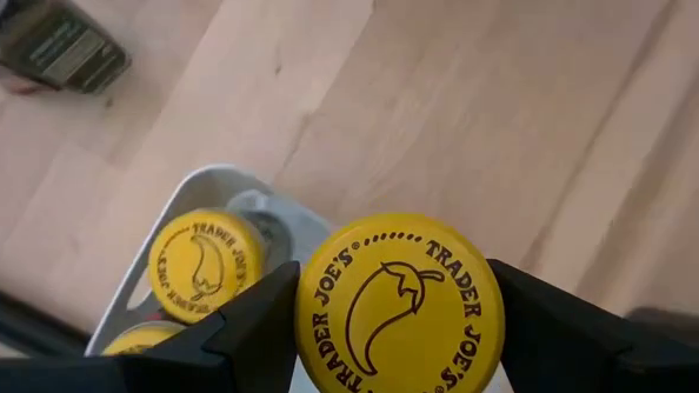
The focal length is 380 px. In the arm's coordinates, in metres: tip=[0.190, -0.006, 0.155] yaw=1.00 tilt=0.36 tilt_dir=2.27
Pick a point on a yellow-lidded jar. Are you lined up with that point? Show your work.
Yellow-lidded jar: at (399, 318)
Going straight down, the gripper lands at: (387, 282)
Gap right in the image ≈ -0.003 m
Gap up in the image ≈ -0.003 m
Image right, in the arm's axes = (cos(yaw), sin(yaw)) = (cos(1.00), sin(1.00)) = (0.540, 0.841)
Image up, in the arm's axes = (-sin(yaw), cos(yaw)) = (-0.841, 0.540)
Move = gap right * image right + gap up * image up = -0.003 * (0.540, 0.841) + (-0.003) * (-0.841, 0.540) = (0.001, -0.004) m
Goal = tip + move = (0.190, -0.006) + (0.001, -0.004) = (0.191, -0.010) m
Length of the move = sqrt(0.001^2 + (-0.004)^2) = 0.004 m
Lined up (within 0.02 m)? 0.004 < 0.02, so yes
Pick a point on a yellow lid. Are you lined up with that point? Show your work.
Yellow lid: at (325, 352)
Going straight down, the gripper lands at: (387, 282)
Gap right in the image ≈ -0.019 m
Gap up in the image ≈ -0.011 m
Image right, in the arm's axes = (cos(yaw), sin(yaw)) = (cos(1.00), sin(1.00)) = (0.540, 0.841)
Image up, in the arm's axes = (-sin(yaw), cos(yaw)) = (-0.841, 0.540)
Move = gap right * image right + gap up * image up = -0.019 * (0.540, 0.841) + (-0.011) * (-0.841, 0.540) = (-0.001, -0.022) m
Goal = tip + move = (0.190, -0.006) + (-0.001, -0.022) = (0.189, -0.028) m
Length of the move = sqrt((-0.001)^2 + (-0.022)^2) = 0.022 m
Lined up (within 0.02 m)? 0.022 >= 0.02, so no
